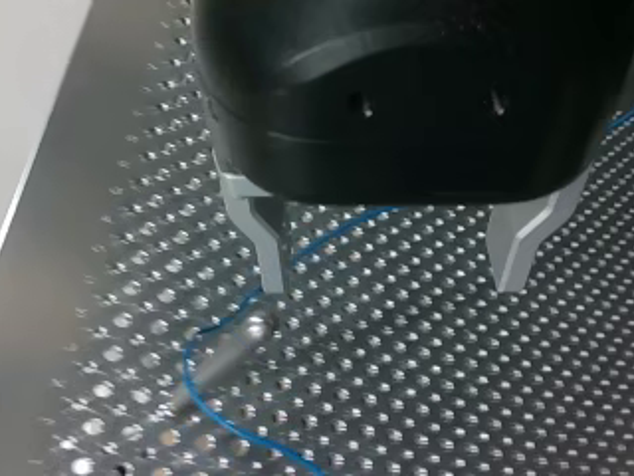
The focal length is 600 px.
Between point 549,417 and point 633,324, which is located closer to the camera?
point 549,417

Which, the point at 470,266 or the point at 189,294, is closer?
the point at 189,294

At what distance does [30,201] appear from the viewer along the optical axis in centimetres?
35.6

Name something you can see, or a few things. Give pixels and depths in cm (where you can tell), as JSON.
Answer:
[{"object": "thin post", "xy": [218, 356], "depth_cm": 24.6}, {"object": "cable", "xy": [207, 411]}]

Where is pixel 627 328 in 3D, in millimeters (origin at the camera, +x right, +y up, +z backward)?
(268, -78, -509)

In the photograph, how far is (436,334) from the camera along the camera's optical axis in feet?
1.404

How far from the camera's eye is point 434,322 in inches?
16.94

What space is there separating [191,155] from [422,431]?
24.1 cm

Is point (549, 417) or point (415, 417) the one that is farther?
point (549, 417)

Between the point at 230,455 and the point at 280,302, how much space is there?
0.098m

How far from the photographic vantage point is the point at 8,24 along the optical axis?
0.405 metres

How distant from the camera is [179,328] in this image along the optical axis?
0.358 m

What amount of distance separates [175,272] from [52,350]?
80 mm

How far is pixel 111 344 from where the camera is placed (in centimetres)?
34.1

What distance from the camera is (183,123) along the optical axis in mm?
420

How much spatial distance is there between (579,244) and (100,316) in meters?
0.400

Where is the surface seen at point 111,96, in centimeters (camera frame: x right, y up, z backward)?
(-13.4, 9.2, -40.5)

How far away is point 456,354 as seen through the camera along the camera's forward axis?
16.87 inches
